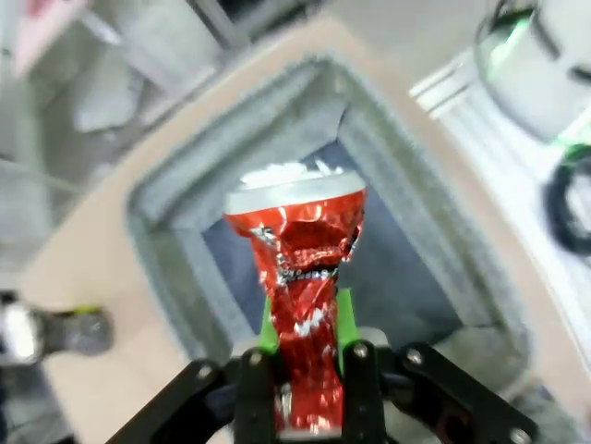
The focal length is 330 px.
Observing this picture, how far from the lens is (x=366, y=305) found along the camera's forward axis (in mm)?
275

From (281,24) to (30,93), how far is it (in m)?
1.596

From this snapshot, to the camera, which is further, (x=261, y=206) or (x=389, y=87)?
(x=389, y=87)

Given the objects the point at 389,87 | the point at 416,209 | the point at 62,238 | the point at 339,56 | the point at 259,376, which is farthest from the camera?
the point at 62,238

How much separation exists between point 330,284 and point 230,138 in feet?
0.664

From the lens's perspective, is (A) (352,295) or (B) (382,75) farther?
(B) (382,75)

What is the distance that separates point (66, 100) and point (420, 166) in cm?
194.7

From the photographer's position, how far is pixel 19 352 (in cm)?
21.8

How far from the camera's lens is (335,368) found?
11.0 centimetres

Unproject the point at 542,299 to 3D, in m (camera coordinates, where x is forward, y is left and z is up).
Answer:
(0.242, -0.226, -0.066)

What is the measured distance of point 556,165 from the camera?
0.353 metres

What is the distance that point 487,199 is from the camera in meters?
0.269

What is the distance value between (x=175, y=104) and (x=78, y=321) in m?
1.226

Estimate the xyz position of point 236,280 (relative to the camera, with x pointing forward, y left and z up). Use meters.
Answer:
(0.306, 0.055, -0.050)

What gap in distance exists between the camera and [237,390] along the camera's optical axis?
0.091 meters

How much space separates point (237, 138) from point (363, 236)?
0.137 metres

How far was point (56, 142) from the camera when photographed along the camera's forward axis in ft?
4.823

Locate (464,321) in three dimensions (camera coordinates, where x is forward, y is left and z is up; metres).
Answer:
(0.247, -0.141, -0.078)

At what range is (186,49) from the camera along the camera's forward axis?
3.637 feet

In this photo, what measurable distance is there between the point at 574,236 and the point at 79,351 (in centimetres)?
62.8

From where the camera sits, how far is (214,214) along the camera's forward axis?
0.320 m

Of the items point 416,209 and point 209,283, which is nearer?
point 416,209

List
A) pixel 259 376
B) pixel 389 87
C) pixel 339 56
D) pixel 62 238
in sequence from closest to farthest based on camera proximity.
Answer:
pixel 259 376 < pixel 339 56 < pixel 389 87 < pixel 62 238
